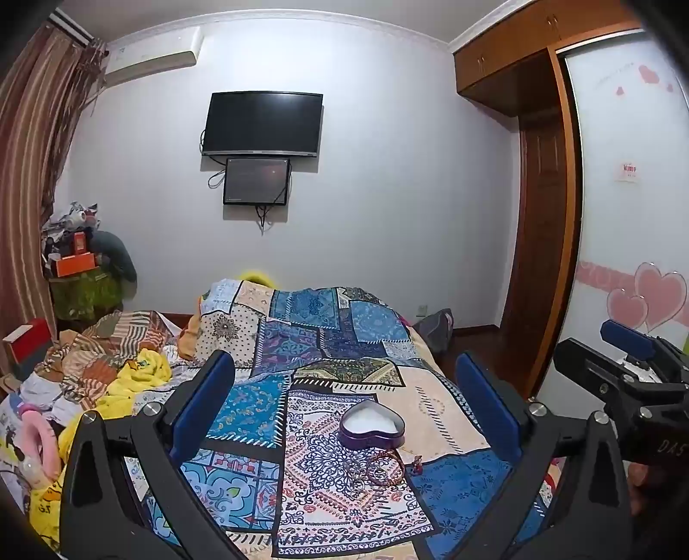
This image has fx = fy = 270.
Judging by depth only, is the patchwork bedspread at pixel (301, 344) nearer to the viewer than the purple heart-shaped tin at pixel (373, 426)? Answer in JSON.
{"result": false}
Order point (278, 345) and the yellow cloth at pixel (138, 379) by distance to the camera: which is closest? Answer in JSON.
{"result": "yellow cloth at pixel (138, 379)"}
Taking the small red trinket at pixel (416, 465) as the closer one, how much farther is the wooden wardrobe at pixel (547, 215) (metres)? Answer in JSON.
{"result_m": 1.28}
Estimate how far from the lens the wall TV at pixel (262, 122) is. Use metres. Answer in JSON.
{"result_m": 1.37}
Find the distance between point (450, 199) and the camera. Use metres. Answer in JSON.
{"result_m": 1.83}
Is point (250, 200) further back in the scene than point (235, 325)? Answer in JSON.
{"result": true}
Point (422, 127) is how far from the camera (metres)? Answer in JSON.
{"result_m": 1.65}
Where along the depth axis is point (280, 195), counting from the camera (metres)? Answer in JSON.
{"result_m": 1.50}
